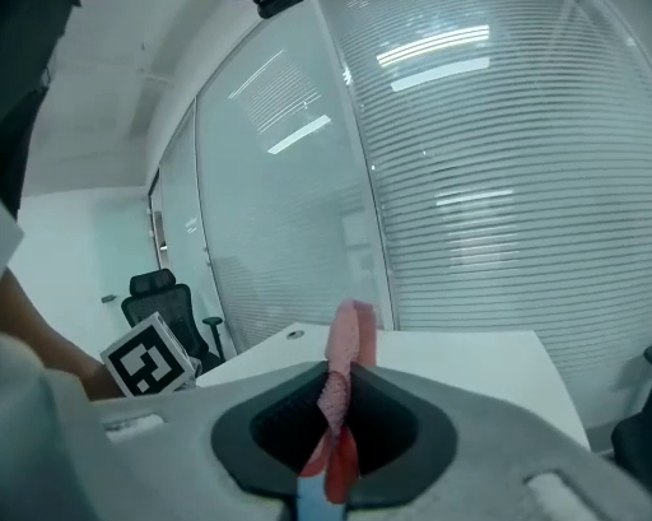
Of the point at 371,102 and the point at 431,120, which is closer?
the point at 431,120

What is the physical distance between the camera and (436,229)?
45.2 centimetres

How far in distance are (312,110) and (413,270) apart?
64.2 centimetres

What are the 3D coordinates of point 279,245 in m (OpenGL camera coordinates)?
(-0.191, 0.063, -0.780)

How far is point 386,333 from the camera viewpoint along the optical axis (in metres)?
0.537

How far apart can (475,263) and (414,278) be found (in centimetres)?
17.0

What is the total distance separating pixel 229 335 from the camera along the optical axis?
1198mm

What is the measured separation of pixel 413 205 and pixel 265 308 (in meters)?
0.793

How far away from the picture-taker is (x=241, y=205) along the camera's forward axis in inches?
34.77

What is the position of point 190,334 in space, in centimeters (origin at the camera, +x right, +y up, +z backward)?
(-99.9, -53.2, -120.9)

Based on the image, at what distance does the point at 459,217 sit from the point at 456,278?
161 millimetres

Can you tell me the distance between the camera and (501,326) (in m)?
0.378

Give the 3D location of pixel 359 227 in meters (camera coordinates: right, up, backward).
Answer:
(0.103, 0.102, -0.576)

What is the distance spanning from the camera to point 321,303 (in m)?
0.715

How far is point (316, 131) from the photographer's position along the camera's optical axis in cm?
59.6

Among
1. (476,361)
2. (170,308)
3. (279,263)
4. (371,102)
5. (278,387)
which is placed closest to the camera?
(278,387)

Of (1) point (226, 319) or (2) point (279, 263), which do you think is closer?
(2) point (279, 263)

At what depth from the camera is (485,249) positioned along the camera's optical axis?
0.391 meters

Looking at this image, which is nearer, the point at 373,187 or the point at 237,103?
the point at 373,187

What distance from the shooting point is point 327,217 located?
63.1cm

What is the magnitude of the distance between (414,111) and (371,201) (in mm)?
288

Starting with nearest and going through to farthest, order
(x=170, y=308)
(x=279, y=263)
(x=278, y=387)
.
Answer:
1. (x=278, y=387)
2. (x=279, y=263)
3. (x=170, y=308)

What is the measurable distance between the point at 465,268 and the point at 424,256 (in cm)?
11.3
